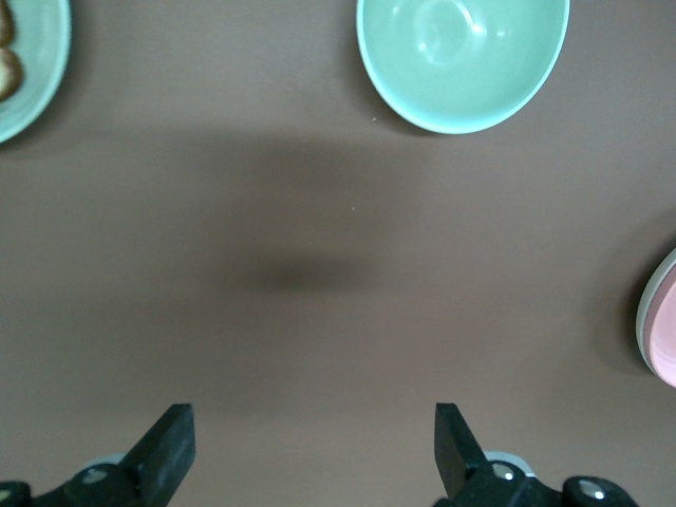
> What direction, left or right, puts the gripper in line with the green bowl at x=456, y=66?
Right
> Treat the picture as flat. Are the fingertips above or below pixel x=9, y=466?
Above
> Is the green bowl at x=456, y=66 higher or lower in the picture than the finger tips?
Higher
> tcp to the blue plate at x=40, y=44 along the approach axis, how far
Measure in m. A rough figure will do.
0.12m
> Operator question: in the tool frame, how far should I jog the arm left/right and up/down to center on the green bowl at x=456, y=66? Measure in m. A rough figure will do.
0.09m right, 0.19m up
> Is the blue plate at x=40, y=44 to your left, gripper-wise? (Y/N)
Y
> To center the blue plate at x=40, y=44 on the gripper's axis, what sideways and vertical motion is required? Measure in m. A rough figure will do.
0.19m left, 0.19m up
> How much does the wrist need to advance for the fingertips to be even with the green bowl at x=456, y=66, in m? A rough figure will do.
0.15m
